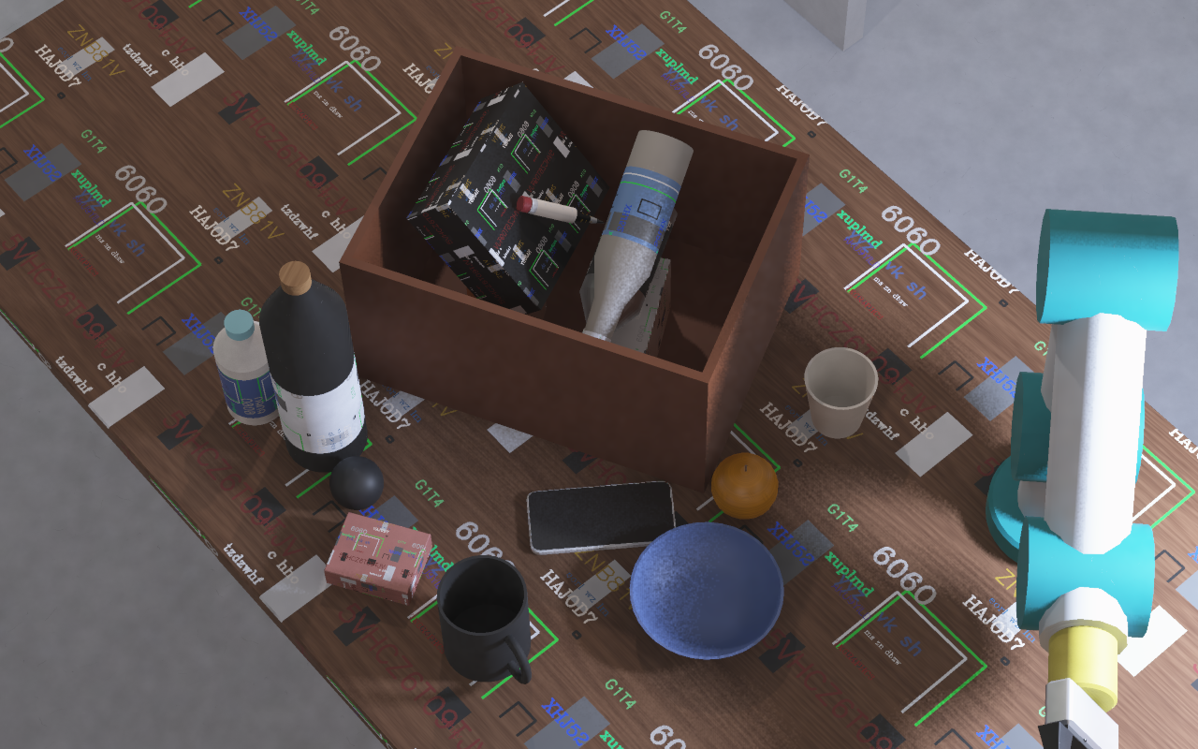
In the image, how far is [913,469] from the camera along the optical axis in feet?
9.36

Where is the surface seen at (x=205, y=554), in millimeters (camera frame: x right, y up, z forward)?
(-551, -252, 3778)

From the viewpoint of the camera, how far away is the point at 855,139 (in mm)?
4144

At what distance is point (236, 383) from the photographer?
2822 mm

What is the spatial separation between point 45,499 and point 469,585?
1.28 m

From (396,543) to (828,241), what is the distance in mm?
610

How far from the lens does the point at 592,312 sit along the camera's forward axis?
9.000 feet

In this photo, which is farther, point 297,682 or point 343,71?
point 297,682

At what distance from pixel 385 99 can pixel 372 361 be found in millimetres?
388

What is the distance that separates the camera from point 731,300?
9.729 ft

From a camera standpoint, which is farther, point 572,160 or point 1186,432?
point 1186,432

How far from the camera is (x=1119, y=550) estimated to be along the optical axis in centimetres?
253.7

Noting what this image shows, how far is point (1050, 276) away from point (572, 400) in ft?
1.82

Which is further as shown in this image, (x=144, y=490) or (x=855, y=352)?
(x=144, y=490)

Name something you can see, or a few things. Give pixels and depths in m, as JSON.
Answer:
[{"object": "box", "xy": [378, 558], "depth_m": 2.773}]

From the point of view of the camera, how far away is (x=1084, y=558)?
2.53m

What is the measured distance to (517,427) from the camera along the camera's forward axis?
2879mm

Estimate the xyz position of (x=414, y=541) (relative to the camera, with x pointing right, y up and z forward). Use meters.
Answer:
(-0.191, -0.172, 2.782)
